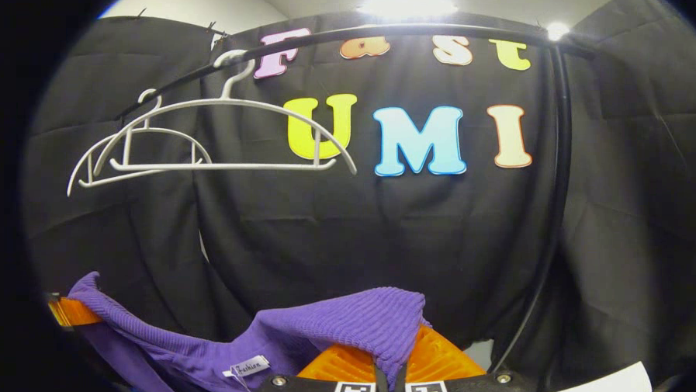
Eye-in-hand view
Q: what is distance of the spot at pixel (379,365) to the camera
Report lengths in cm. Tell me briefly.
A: In camera coordinates, the spot at pixel (379,365) has a depth of 8.2cm.
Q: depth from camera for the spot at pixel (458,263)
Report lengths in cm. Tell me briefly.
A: In this image, the depth of the spot at pixel (458,263) is roughly 96.4cm.
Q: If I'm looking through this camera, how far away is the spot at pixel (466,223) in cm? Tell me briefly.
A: Looking through the camera, the spot at pixel (466,223) is about 94.6cm away.
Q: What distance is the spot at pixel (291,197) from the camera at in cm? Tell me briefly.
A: Looking through the camera, the spot at pixel (291,197) is about 108.7cm away.
